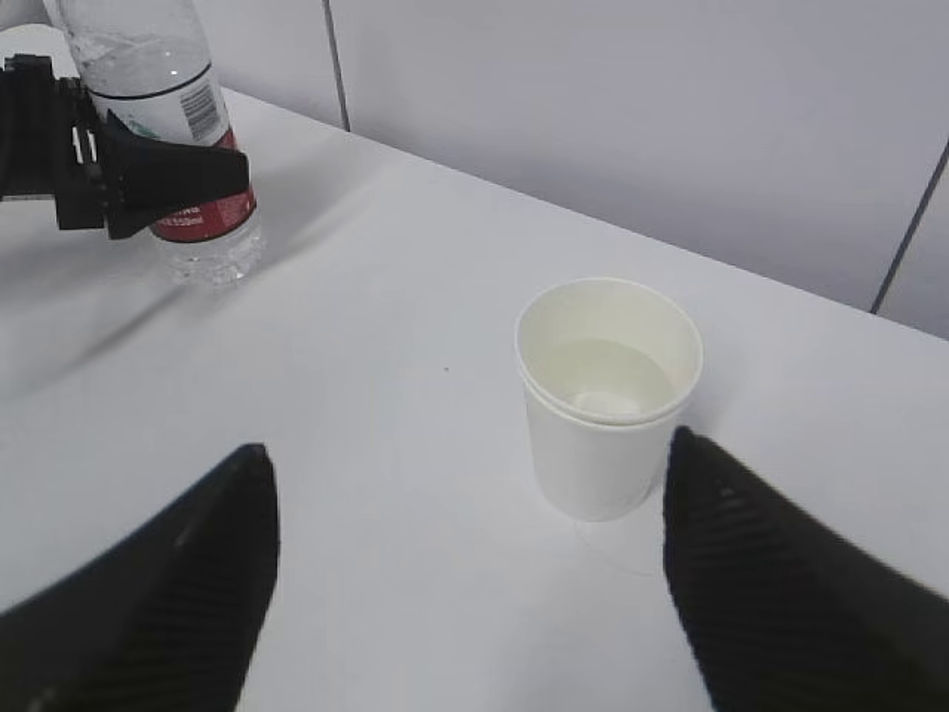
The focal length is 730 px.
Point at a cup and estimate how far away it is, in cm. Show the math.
Pixel: (608, 347)
Edges: (597, 278), (634, 507)
Span in the image = sqrt((634 - 597)**2 + (507 - 278)**2) = 232 px
Physical span ~ 10.4 cm
Depth = focal length * physical span / span in the image = 730 * 10.4 / 232 = 32.7 cm
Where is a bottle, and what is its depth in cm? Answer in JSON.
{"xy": [140, 51], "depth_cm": 35.5}
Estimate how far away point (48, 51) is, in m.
0.71
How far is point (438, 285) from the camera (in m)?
0.45
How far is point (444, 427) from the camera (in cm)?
37.1
